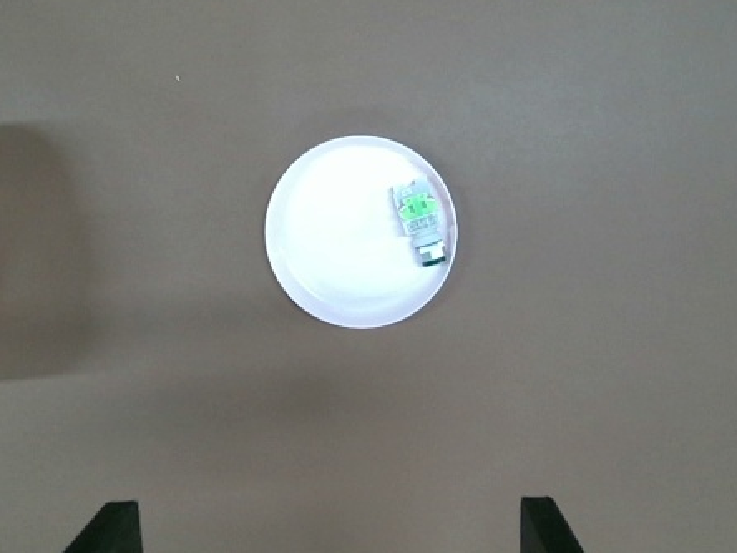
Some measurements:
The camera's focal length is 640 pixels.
Camera-to-surface at (633, 341) range, in centimetres? Reply in plain English.
Answer: The surface at (633, 341) lies at roughly 63.0cm from the camera.
What depth does the camera see the surface at (543, 62) at, in centimetres? Reply in plain English.
Answer: From the viewpoint of this photo, the surface at (543, 62) is 59.9cm away.
what depth is the surface at (45, 230) at
Give it in centimetres. Reply in plain English.
Answer: The surface at (45, 230) has a depth from the camera of 63.8cm.
Check whether the distance from the camera to the surface at (180, 42) is below 92cm. Reply YES or NO.
Answer: YES
How far is the surface at (5, 178) from where the picture was taken, in centimetres? Reply in plain English.
Answer: From where the picture was taken, the surface at (5, 178) is about 63.3cm away.
What is the depth value of the surface at (706, 188), in centimetres? Reply in plain English.
Answer: The distance between the lens and the surface at (706, 188) is 60.7cm.
Give the depth of the surface at (430, 216) relative to the camera. Give it in centimetres. Reply in plain English.
Answer: The surface at (430, 216) is at a depth of 60.1cm.
